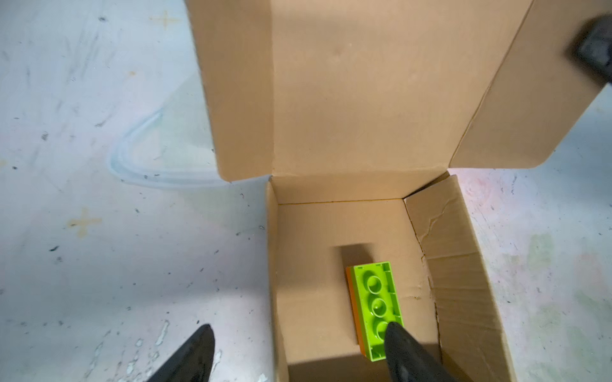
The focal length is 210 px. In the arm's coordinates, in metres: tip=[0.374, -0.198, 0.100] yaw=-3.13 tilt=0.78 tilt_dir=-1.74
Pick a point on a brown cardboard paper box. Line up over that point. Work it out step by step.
Brown cardboard paper box: pixel (360, 96)
Spot straight below the gripper: (276, 308)
Offset right in the picture ≈ 0.037 m
Offset up in the picture ≈ 0.117 m
Picture right, in the arm's axes = (cos(yaw), sin(yaw)) = (cos(-3.13), sin(-3.13)) = (-1.000, -0.012)
Picture up, in the arm's axes = (-sin(yaw), cos(yaw)) = (0.012, -1.000)
Move = offset right × picture right + offset up × picture up = 0.037 × (-1.000, -0.012) + 0.117 × (0.012, -1.000) = (-0.036, -0.117) m
New position = tip + move = (0.374, -0.198) + (-0.036, -0.117) = (0.338, -0.315) m
Length of the move = √((-0.036)² + (-0.117)²) = 0.122 m
Already lined up (within 0.02 m)? 0.122 ≥ 0.02, so no
